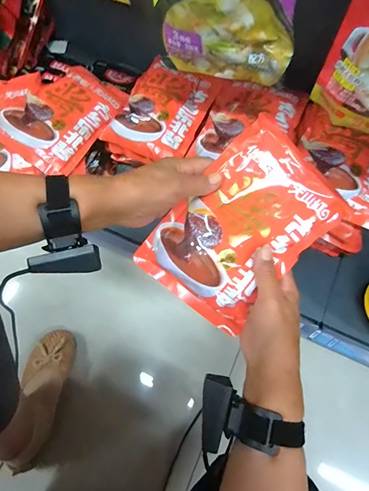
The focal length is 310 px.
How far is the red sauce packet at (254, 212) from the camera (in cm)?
37.1
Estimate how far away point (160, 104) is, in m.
0.564
